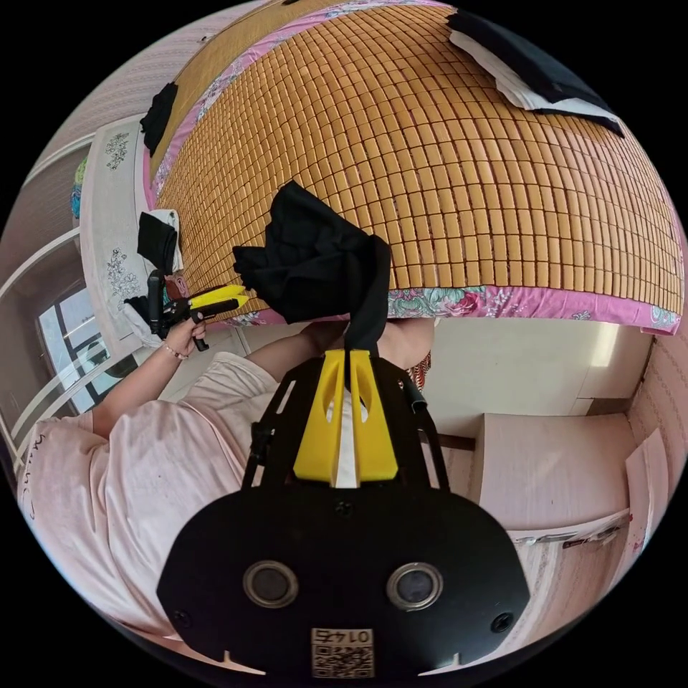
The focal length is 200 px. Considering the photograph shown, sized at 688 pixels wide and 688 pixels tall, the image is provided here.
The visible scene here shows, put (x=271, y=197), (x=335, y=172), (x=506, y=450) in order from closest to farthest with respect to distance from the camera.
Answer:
(x=335, y=172)
(x=271, y=197)
(x=506, y=450)

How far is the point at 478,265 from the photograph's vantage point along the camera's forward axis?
23.8 centimetres

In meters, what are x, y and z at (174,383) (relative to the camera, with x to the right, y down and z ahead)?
(-1.216, 0.225, 1.114)

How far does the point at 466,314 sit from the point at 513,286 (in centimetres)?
9.6

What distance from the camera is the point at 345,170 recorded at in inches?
9.97

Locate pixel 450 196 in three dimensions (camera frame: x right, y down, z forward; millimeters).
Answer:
(148, -218, 208)

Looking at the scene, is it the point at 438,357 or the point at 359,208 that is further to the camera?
the point at 438,357

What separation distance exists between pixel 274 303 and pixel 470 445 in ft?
3.884

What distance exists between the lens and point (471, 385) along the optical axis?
2.678 feet

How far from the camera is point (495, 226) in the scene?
0.198 meters

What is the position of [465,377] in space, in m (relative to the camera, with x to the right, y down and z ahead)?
(0.547, 0.117, 0.811)

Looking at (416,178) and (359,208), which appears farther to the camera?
(359,208)

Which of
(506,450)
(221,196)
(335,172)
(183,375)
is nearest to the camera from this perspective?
(335,172)

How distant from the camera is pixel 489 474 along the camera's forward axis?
0.594 m

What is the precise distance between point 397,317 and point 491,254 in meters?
0.201

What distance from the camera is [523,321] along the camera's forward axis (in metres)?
0.566

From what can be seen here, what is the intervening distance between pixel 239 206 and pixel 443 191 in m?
0.470

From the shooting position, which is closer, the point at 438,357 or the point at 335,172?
the point at 335,172

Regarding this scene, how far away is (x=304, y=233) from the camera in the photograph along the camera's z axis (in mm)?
338

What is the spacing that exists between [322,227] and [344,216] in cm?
4.5

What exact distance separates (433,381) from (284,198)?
923 millimetres

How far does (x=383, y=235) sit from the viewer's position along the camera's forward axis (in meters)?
0.286

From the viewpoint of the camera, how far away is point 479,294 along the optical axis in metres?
0.259
